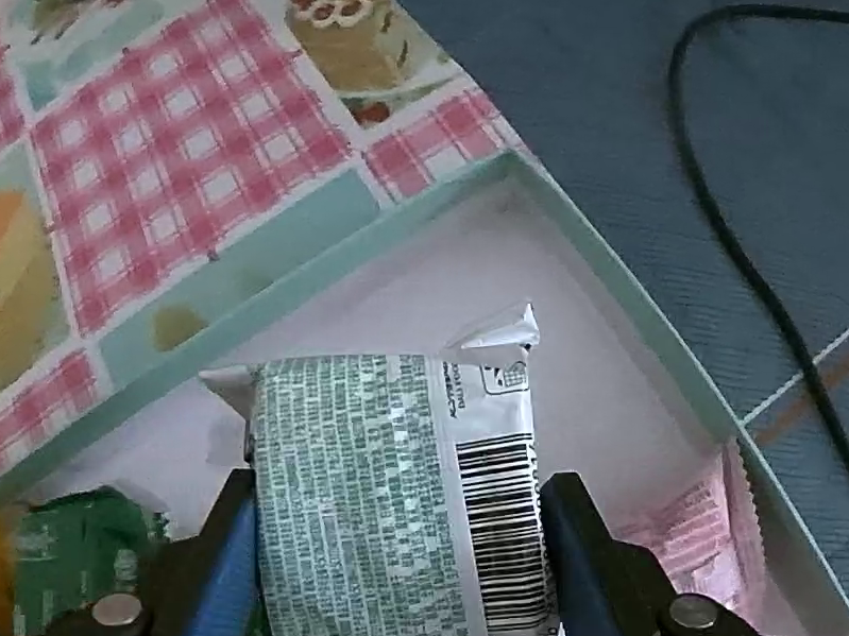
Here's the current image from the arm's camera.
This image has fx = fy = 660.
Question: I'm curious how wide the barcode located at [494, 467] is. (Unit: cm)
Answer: around 1.1 centimetres

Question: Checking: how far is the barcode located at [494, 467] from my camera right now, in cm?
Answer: around 10.3 centimetres

